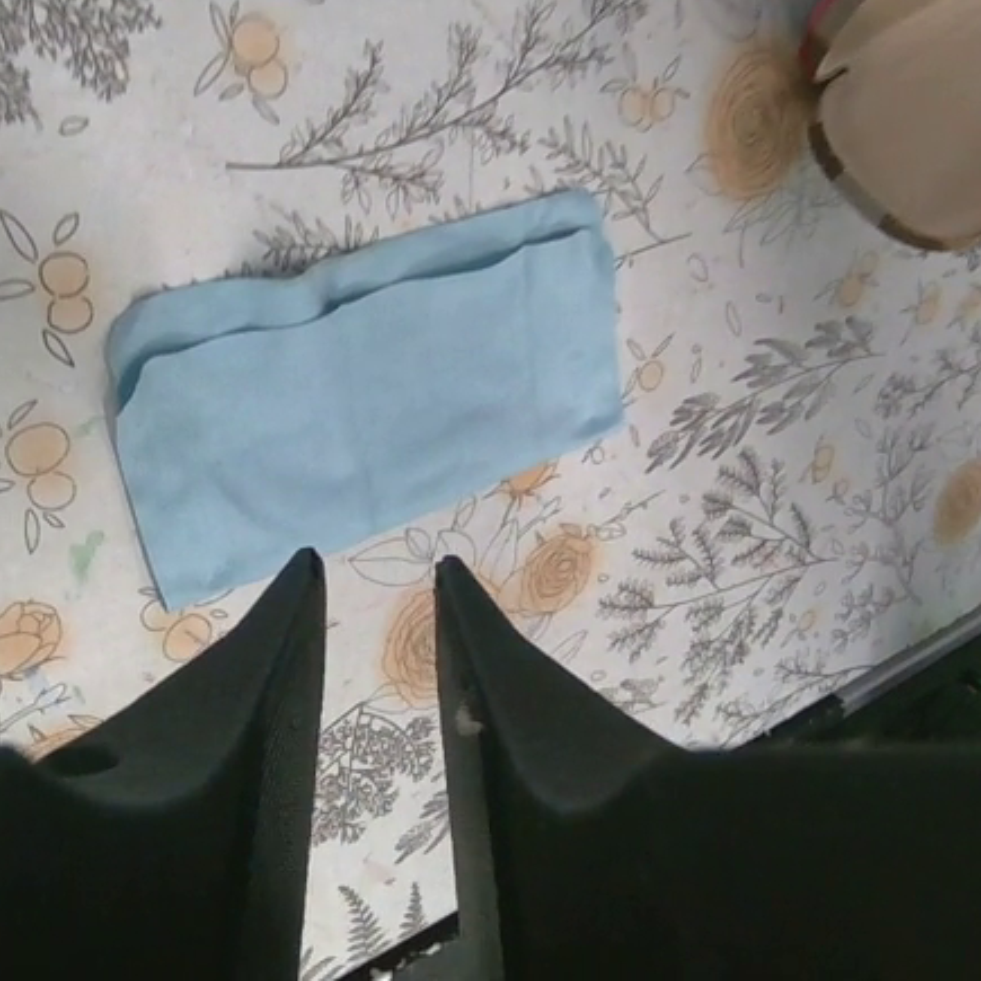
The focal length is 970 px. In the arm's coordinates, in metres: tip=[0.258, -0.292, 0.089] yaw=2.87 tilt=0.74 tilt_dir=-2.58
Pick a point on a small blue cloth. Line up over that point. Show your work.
Small blue cloth: at (334, 395)
Going straight down, the gripper lands at: (198, 428)
Gap right in the picture ≈ 0.032 m
Gap up in the picture ≈ 0.003 m
Picture right, in the arm's axes = (cos(yaw), sin(yaw)) = (cos(2.87), sin(2.87)) = (-0.963, 0.268)
Picture up, in the arm's axes = (-sin(yaw), cos(yaw)) = (-0.268, -0.963)
Move = gap right · picture right + gap up · picture up = 0.032 · (-0.963, 0.268) + 0.003 · (-0.268, -0.963) = (-0.032, 0.006) m
New position = tip + move = (0.258, -0.292) + (-0.032, 0.006) = (0.226, -0.286) m
Distance to move = √((-0.032)² + 0.006²) = 0.033 m
Lined up already (within 0.02 m)? 0.033 ≥ 0.02, so no
